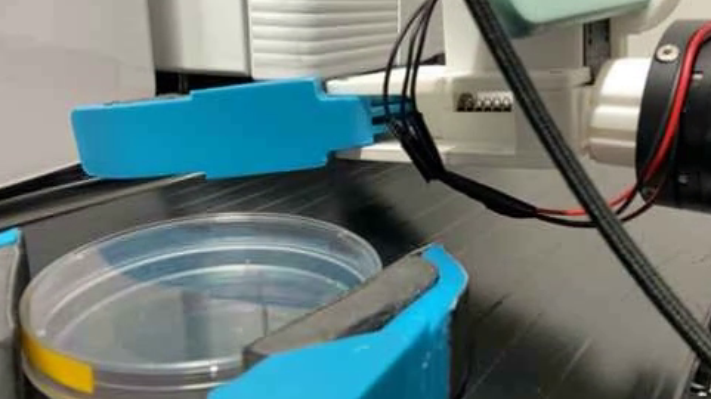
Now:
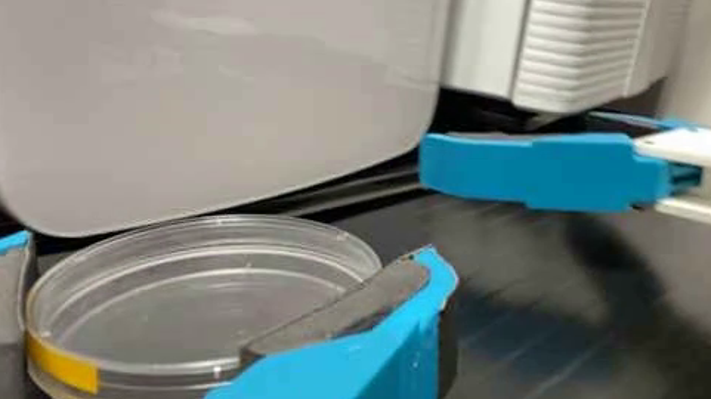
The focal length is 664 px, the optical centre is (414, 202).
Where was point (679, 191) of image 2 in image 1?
[385, 133]
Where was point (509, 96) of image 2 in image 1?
[247, 72]
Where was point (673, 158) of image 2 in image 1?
[366, 93]
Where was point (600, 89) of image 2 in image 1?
[359, 52]
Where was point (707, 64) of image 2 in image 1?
hidden
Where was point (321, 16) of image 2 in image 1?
out of view
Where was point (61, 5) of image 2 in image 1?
out of view
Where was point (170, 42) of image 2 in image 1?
out of view
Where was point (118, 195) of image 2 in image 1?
out of view
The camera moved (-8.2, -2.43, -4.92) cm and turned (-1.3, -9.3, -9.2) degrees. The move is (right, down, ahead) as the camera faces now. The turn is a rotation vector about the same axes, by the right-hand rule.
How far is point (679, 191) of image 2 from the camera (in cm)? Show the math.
Match in image 1: (385, 133)
Lens distortion: small
With the camera's turn undone = (385, 133) rotated by (1.3, 9.3, 9.2) degrees = (506, 122)
Disparity in x = 506 - 679 = -173 px
Pixels from centre = 506 - 414 = 92 px
Depth = (focal length · move right - pixels from centre · move ahead) / disparity = (664 · (-8.2) - 92 · (-4.92)) / (-173) = (-5444.8 - (-452.64)) / (-173) = -4992.16 / (-173) = 28.9 cm
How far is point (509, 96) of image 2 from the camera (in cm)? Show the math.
Match in image 1: (247, 72)
Lens distortion: small
With the camera's turn undone = (247, 72) rotated by (1.3, 9.3, 9.2) degrees = (380, 44)
Disparity in x = 380 - 509 = -129 px
Pixels from centre = 380 - 414 = -34 px
Depth = (focal length · move right - pixels from centre · move ahead) / disparity = (664 · (-8.2) - (-34) · (-4.92)) / (-129) = (-5444.8 - 167.28) / (-129) = -5612.08 / (-129) = 43.5 cm
